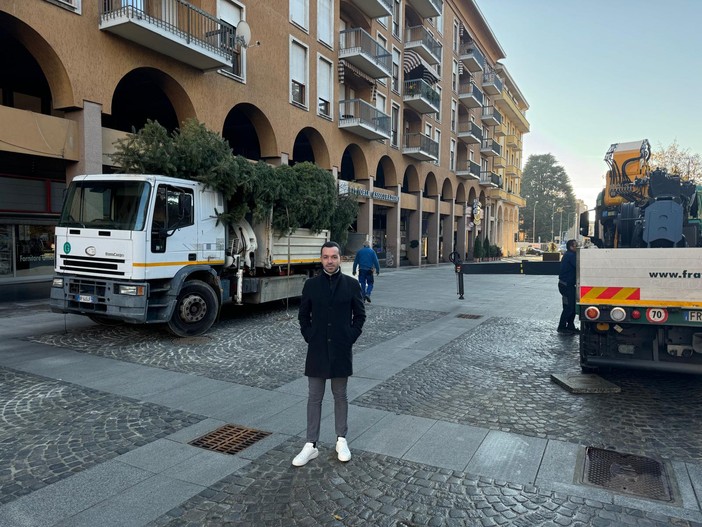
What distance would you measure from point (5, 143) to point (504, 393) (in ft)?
38.2

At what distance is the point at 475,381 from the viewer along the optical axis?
6.36 metres

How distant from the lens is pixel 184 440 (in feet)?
14.3

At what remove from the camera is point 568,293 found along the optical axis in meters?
9.34

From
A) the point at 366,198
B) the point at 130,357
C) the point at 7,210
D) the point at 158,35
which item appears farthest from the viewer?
the point at 366,198

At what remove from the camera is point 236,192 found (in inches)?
391

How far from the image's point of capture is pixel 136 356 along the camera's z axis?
24.0 feet

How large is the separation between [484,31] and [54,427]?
167 ft

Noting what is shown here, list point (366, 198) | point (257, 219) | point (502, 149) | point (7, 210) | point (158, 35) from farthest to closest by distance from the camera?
1. point (502, 149)
2. point (366, 198)
3. point (7, 210)
4. point (158, 35)
5. point (257, 219)

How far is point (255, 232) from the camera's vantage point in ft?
35.4

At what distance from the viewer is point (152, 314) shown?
318 inches

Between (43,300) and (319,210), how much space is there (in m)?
8.23

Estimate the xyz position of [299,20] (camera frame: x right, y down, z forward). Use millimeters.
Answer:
(-2141, -10100, 19484)

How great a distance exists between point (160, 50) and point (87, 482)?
12.9 m

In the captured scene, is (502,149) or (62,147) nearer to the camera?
(62,147)

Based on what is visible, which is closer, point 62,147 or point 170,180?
point 170,180

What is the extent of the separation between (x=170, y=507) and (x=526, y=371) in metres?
5.27

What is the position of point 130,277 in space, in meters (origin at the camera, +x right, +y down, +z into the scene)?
(-3.64, 0.23, 7.73)

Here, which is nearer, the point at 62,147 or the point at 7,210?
the point at 62,147

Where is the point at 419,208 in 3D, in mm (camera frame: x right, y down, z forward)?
(4786, -3843, 32750)

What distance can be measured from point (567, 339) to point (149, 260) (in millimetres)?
7878

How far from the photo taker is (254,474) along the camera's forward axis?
3.76m

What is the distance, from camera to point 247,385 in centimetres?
602
